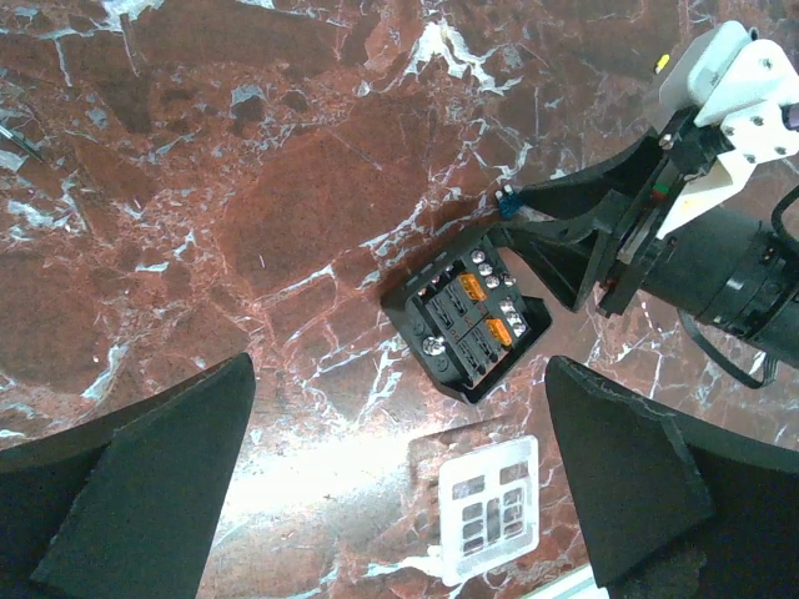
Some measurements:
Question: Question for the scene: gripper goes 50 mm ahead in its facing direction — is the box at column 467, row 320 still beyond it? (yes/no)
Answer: Yes.

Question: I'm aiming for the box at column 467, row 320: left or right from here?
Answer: right

